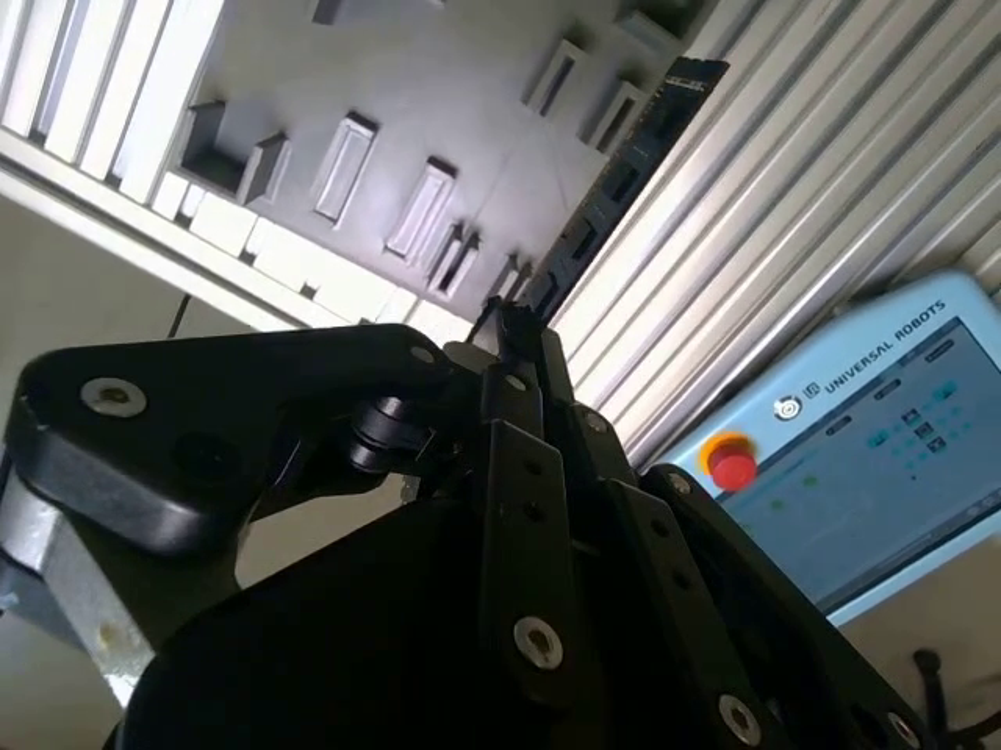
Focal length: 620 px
**Question:** Looking at this photo, what's the depth of the red button near (731, 461)?
1. 835 mm 2. 382 mm 3. 174 mm
**Answer:** 2

**Question:** Let's figure out how wide the red button near (731, 461) is.
1. 28 mm 2. 41 mm
**Answer:** 1

